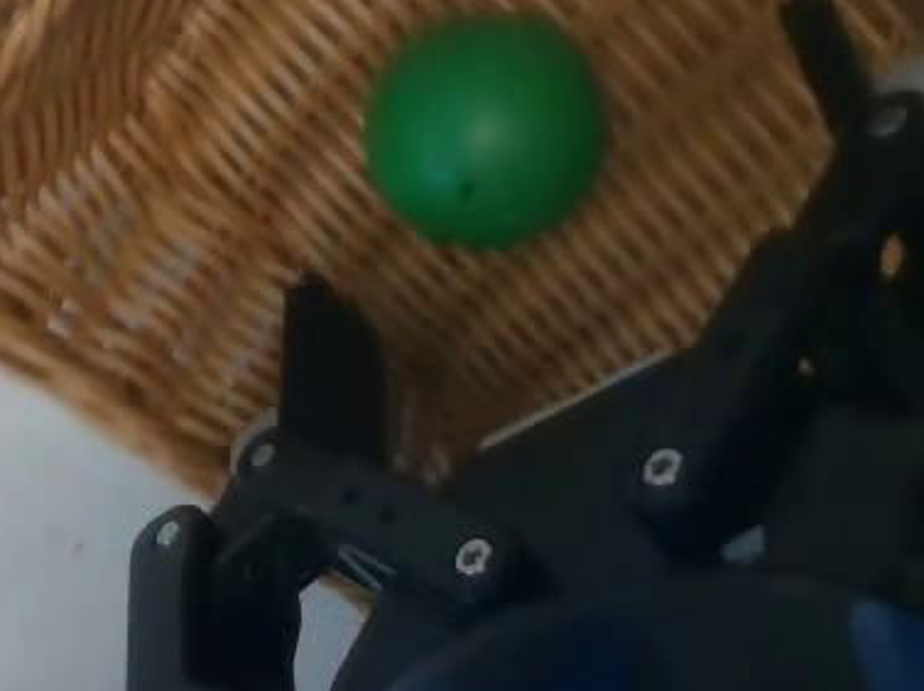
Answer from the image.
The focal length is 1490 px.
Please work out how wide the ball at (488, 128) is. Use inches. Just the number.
1.8

